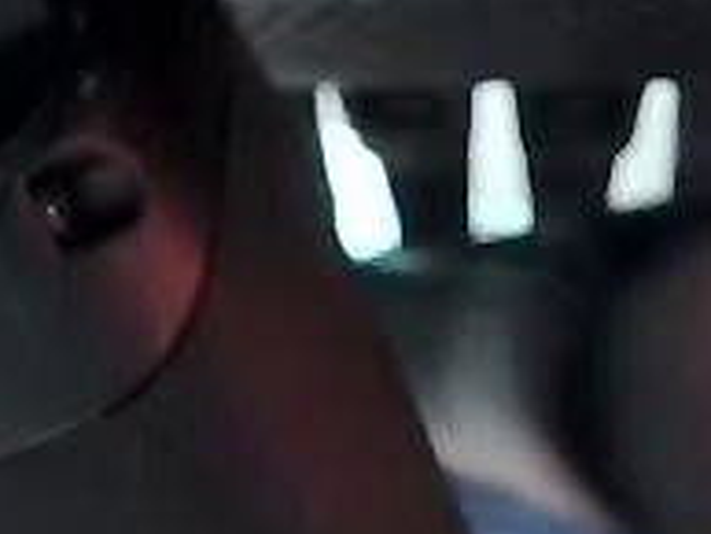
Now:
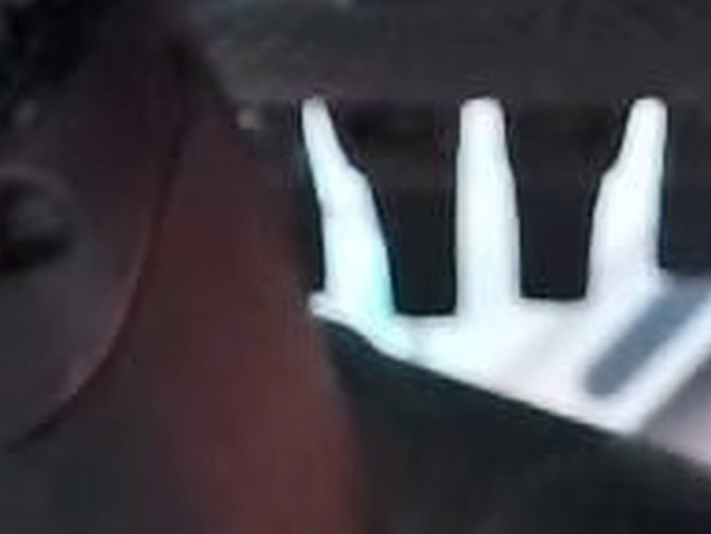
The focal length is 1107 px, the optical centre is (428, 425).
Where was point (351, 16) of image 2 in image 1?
on the gripper
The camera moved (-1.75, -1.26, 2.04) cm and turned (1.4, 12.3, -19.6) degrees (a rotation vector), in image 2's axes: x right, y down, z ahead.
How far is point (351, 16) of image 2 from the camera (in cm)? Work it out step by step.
Same point in image 1: it moves with the camera, so can't triangulate
Estimated depth ≈ 7.2 cm
